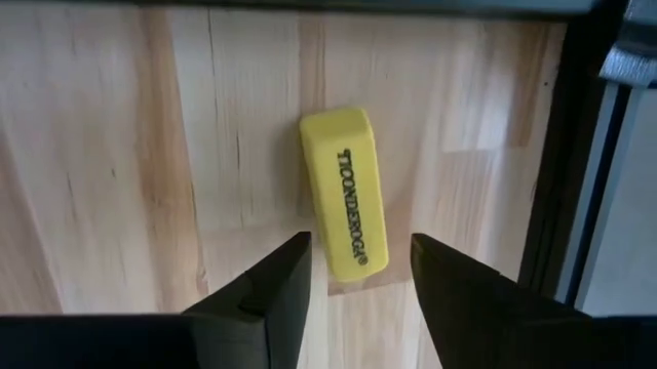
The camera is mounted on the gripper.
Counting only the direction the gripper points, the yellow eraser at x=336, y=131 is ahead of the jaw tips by 6 millimeters.
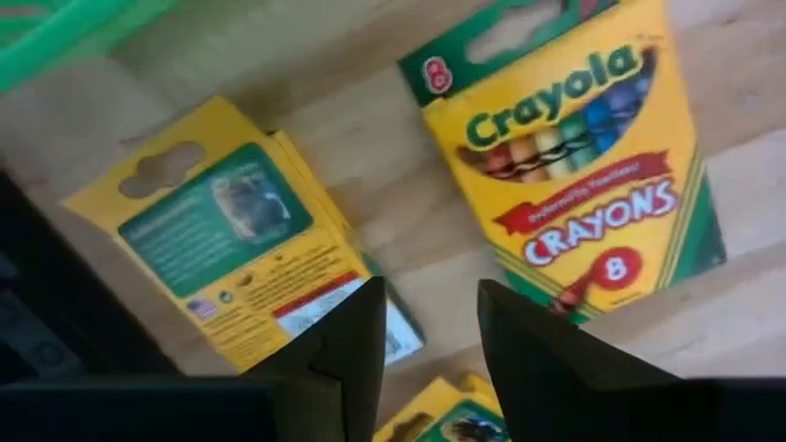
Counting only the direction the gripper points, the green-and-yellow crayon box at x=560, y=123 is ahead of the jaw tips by 34 millimeters.
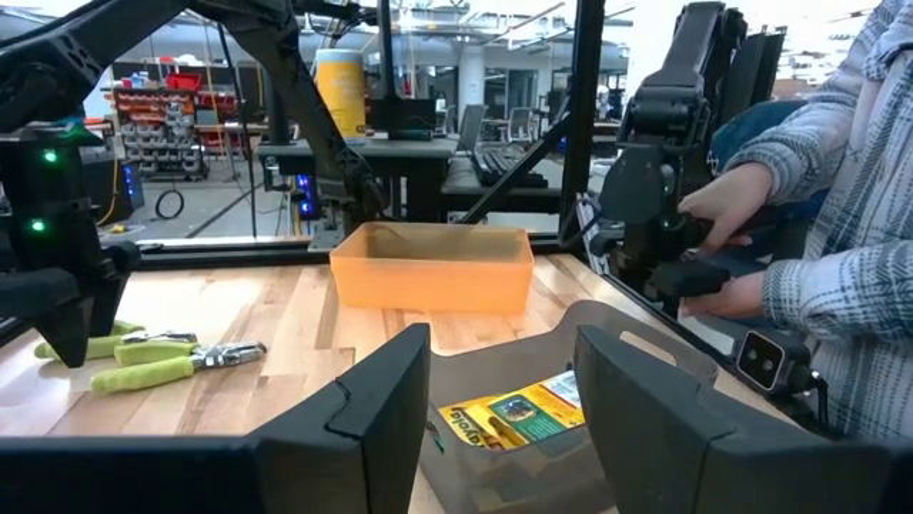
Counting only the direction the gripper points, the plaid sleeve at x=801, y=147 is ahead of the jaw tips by 324 millimeters.
